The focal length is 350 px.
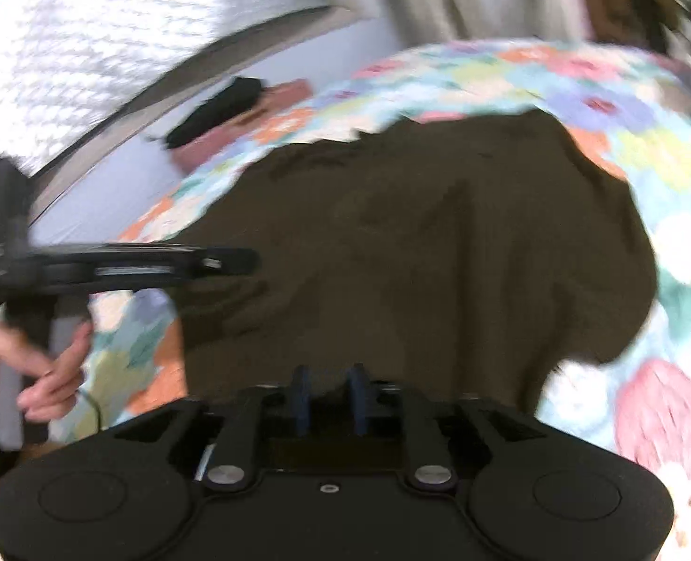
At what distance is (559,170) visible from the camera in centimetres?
25.3

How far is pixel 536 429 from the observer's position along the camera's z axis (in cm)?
6.7

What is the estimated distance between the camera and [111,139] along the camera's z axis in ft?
2.802

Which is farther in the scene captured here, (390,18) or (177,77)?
(390,18)

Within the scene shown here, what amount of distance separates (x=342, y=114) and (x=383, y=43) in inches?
39.47

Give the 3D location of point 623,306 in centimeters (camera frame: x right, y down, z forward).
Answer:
(15.9, 1.2, 15.3)

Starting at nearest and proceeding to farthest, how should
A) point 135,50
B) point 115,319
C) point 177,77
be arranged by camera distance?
point 115,319 < point 135,50 < point 177,77

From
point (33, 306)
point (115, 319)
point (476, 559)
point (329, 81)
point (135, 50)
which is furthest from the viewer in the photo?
point (329, 81)

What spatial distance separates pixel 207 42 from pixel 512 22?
1.214 m

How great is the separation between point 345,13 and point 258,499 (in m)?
1.551

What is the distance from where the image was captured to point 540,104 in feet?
1.219

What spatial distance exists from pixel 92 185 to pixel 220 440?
3.786ft

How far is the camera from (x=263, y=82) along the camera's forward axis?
89.7cm

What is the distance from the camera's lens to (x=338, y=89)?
2.611 feet

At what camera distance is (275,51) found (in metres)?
1.038

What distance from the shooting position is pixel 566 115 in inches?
13.00

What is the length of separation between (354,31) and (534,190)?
52.46 inches

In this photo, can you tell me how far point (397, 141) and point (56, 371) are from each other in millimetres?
403

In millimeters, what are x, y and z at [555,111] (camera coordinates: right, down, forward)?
(264, -213, 345)

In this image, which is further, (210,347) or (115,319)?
(115,319)

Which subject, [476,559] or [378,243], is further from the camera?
[378,243]

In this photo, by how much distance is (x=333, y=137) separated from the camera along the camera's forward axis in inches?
20.59

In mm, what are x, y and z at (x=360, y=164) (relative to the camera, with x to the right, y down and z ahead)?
(18, -134, 391)
